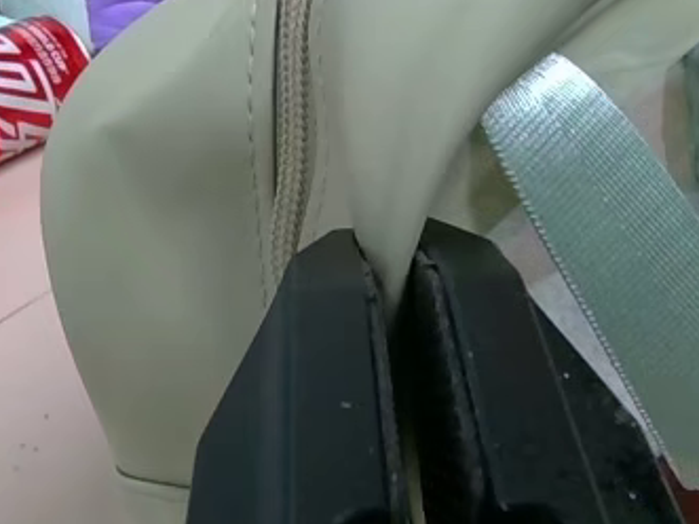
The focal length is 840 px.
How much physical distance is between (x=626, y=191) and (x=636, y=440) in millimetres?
42

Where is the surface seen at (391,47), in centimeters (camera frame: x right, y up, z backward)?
(0.5, 2.6, -9.9)

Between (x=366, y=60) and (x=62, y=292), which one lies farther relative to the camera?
(x=62, y=292)

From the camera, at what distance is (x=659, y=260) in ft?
0.34

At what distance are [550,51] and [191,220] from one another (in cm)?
5.6

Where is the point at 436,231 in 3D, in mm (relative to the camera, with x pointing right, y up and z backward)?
(10, 4, -95)

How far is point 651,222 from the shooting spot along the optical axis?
0.334ft

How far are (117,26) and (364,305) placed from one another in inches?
16.02

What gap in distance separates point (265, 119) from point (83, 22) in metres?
0.36

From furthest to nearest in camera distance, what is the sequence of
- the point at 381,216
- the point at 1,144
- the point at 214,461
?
the point at 1,144, the point at 381,216, the point at 214,461

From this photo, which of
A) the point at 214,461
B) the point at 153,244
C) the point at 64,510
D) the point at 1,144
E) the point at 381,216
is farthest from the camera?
the point at 1,144

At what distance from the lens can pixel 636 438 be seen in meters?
0.07

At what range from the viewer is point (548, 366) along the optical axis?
7.1 cm

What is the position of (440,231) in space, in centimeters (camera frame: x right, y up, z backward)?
(1.0, 0.4, -9.5)

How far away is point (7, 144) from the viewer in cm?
35.3

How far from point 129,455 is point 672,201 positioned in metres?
0.10

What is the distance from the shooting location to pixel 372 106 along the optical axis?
0.10 m

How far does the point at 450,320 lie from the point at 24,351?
9.38 inches

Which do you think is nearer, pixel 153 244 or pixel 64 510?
pixel 153 244

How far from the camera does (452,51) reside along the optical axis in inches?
3.84

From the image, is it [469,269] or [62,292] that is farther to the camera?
[62,292]

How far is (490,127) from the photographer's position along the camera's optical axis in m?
0.10

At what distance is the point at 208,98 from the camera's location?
0.373 ft
